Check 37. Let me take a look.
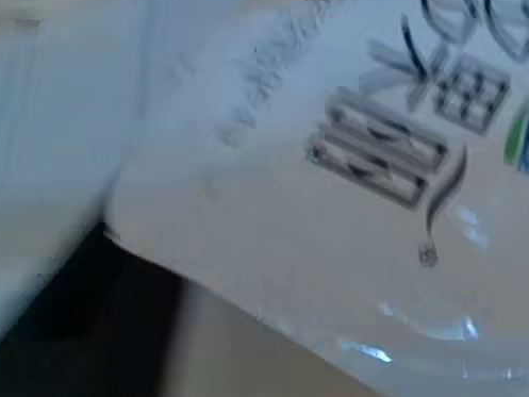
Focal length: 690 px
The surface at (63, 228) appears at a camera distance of 6.0 inches.
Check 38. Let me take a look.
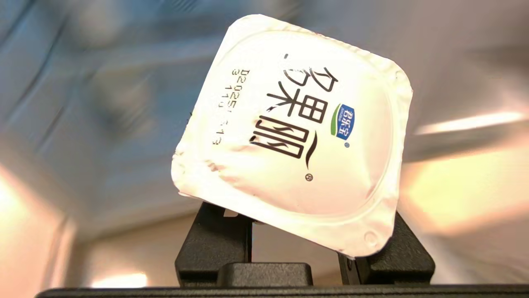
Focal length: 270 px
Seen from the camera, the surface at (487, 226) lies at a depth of 15.1 inches.
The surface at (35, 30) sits 10.1 inches from the camera.
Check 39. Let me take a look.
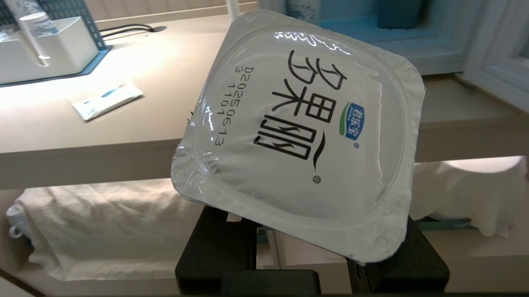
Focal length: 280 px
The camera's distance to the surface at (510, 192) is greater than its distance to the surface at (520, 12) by 12.3 inches.
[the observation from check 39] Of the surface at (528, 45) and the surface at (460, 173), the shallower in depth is the surface at (528, 45).
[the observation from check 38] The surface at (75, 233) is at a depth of 13.4 inches.
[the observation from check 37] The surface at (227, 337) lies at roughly 5.5 inches from the camera.
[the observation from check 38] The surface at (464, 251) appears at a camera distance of 14.3 inches.
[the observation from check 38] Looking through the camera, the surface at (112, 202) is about 13.2 inches away.
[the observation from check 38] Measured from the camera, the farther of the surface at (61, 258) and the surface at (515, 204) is the surface at (515, 204).
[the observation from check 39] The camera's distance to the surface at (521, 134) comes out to 18.0 inches.
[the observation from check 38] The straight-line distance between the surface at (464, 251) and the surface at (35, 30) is 22.1 inches.
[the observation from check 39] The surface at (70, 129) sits 21.3 inches from the camera.
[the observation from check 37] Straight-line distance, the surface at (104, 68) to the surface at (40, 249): 1.8 inches.
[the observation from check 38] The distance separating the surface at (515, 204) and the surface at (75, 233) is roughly 24.5 inches.
